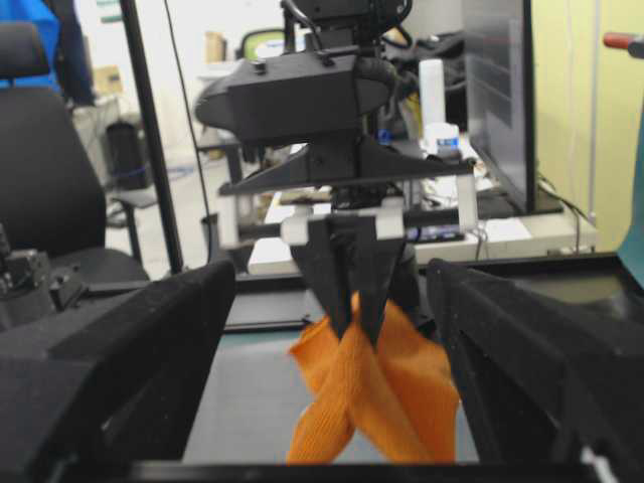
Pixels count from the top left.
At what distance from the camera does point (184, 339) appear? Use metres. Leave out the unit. 0.12
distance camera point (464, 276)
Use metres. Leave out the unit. 0.13
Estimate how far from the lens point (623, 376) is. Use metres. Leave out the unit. 0.08
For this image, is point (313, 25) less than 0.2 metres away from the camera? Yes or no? No
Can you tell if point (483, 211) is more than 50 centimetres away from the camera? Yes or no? Yes
